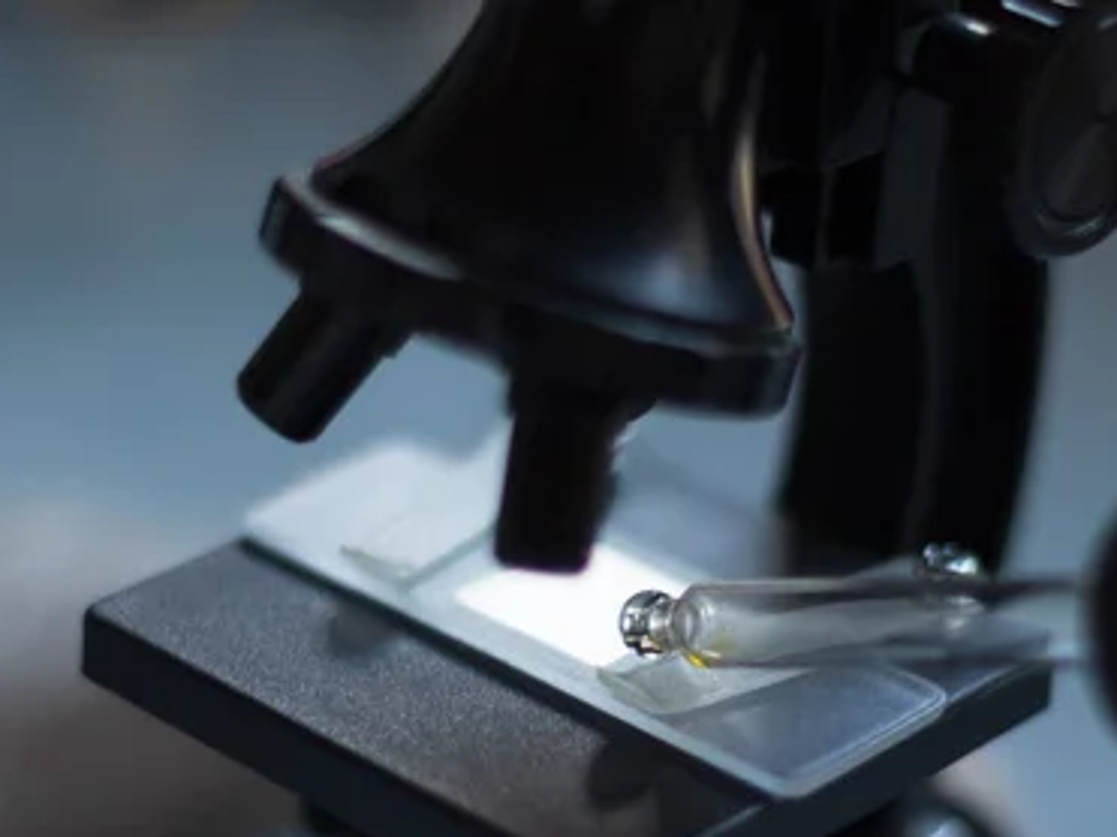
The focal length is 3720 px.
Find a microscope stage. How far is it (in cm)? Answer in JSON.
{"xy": [510, 706], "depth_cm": 43.0}
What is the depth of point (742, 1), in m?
0.40
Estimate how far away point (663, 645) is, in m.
0.43
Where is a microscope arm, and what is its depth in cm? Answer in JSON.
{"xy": [919, 392], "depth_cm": 46.1}
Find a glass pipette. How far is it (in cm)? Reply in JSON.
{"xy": [844, 624], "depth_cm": 43.8}
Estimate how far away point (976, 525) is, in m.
0.47
